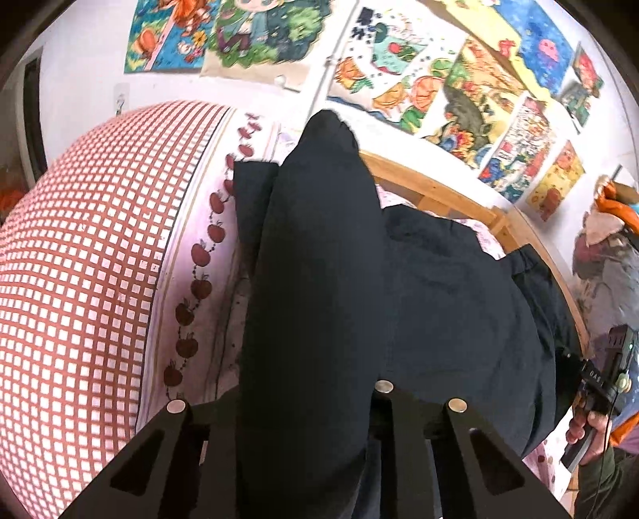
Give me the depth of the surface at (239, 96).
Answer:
~45.3 centimetres
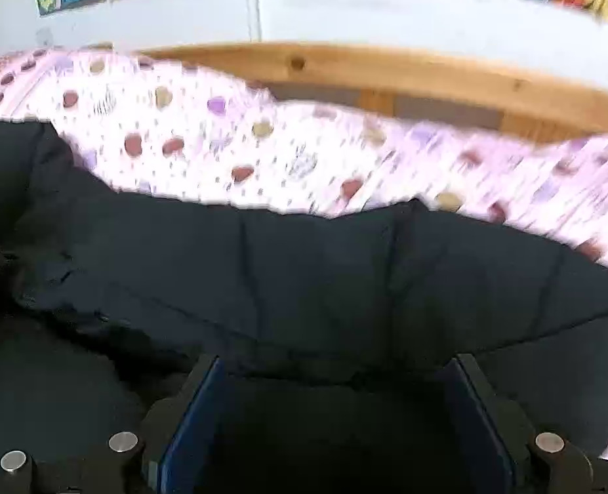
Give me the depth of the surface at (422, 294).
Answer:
~16.8 centimetres
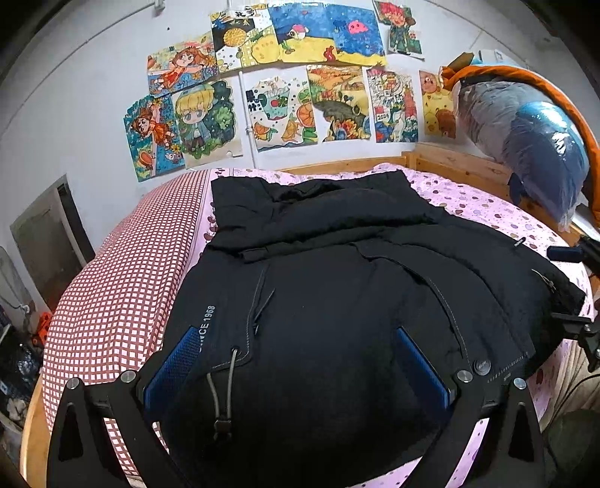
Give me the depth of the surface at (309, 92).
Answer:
~78.0 centimetres
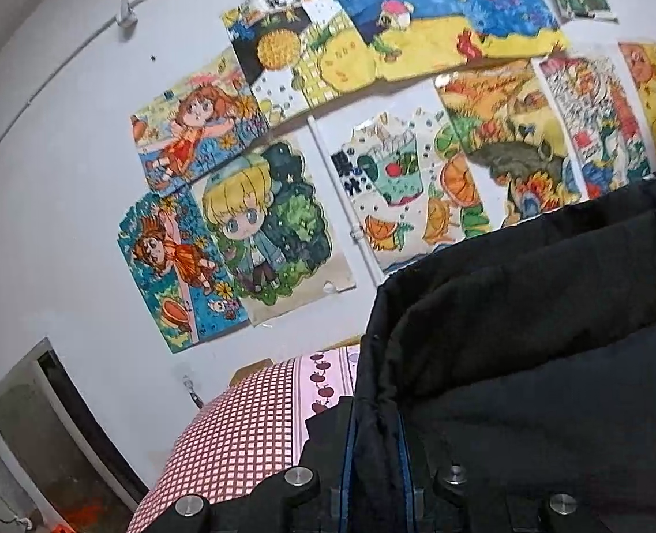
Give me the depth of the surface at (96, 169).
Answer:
~76.5 centimetres
